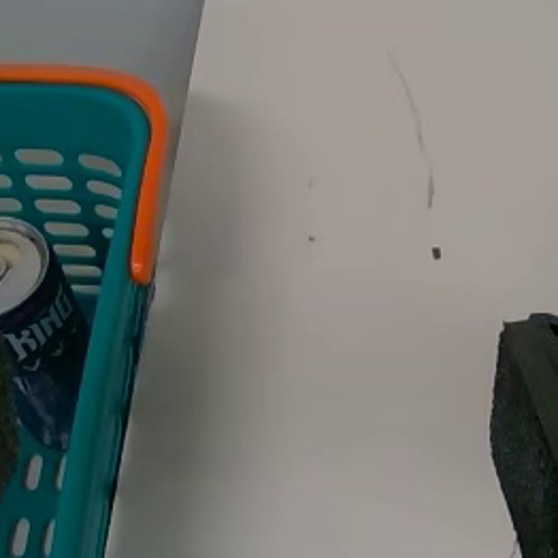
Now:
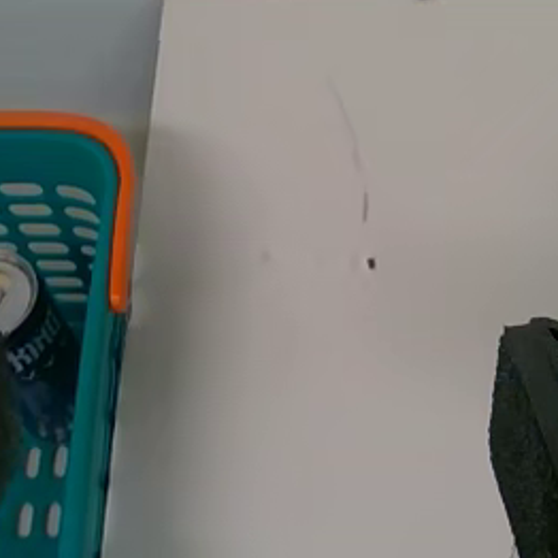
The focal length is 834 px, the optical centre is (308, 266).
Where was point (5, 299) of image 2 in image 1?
[10, 272]
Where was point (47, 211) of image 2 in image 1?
[67, 185]
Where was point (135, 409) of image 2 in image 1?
[151, 406]
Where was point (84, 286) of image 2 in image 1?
[100, 273]
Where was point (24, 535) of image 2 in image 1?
[18, 554]
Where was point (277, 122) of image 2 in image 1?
[330, 97]
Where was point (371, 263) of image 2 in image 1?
[436, 252]
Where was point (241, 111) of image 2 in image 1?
[289, 84]
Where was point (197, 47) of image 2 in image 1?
[242, 16]
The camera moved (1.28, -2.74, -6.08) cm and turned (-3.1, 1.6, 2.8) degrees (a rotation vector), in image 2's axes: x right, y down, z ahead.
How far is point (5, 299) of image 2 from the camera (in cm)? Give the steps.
Match in image 1: (10, 272)
Lens distortion: small
Corrected for the turn = (10, 272) rotated by (3.1, -1.6, -2.8) degrees = (-17, 242)
Shift in y = 242 - 299 = -57 px
Pixels from centre = 242 - 266 = -24 px
Depth = (focal length * move down - pixels from centre * move ahead) / shift = (834 * (-2.74) - (-24) * (-6.08)) / (-57) = (-2285.16 - 145.92) / (-57) = -2431.08 / (-57) = 42.7 cm
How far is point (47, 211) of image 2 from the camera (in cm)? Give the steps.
Match in image 1: (67, 185)
Lens distortion: small
Corrected for the turn = (67, 185) rotated by (3.1, -1.6, -2.8) degrees = (35, 151)
Shift in y = 151 - 211 = -60 px
Pixels from centre = 151 - 266 = -115 px
Depth = (focal length * move down - pixels from centre * move ahead) / shift = (834 * (-2.74) - (-115) * (-6.08)) / (-60) = (-2285.16 - 699.2) / (-60) = -2984.36 / (-60) = 49.7 cm
